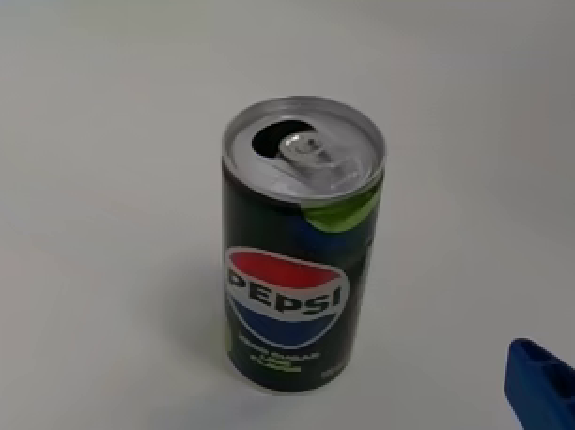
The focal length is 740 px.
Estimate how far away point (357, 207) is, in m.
0.224
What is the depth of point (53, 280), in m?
0.324
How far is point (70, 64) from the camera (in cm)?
45.8
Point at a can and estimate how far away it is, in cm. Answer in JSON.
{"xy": [301, 199], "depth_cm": 21.8}
